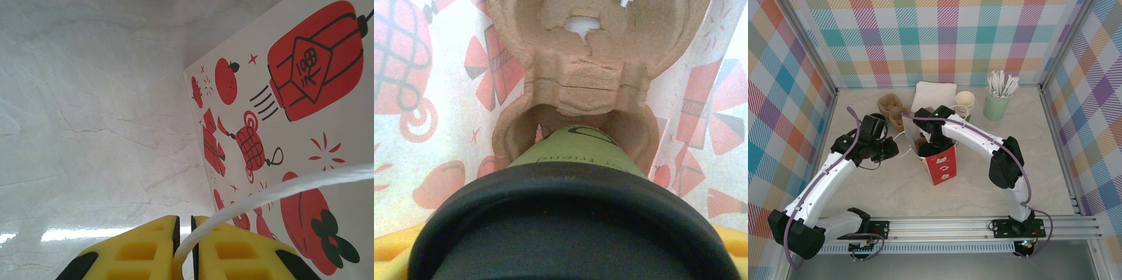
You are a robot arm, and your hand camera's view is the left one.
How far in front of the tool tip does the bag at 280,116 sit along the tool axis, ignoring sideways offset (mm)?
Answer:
About 54 mm, forward only.
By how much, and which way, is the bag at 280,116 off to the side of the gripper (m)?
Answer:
0.054 m right, more or less.
